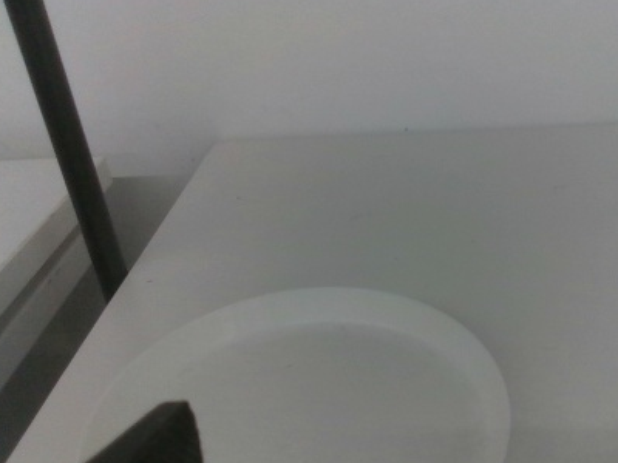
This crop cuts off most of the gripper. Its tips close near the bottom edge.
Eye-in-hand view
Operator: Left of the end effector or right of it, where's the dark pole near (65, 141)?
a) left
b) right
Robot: a
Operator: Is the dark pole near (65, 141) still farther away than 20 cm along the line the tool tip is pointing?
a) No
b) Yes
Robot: b
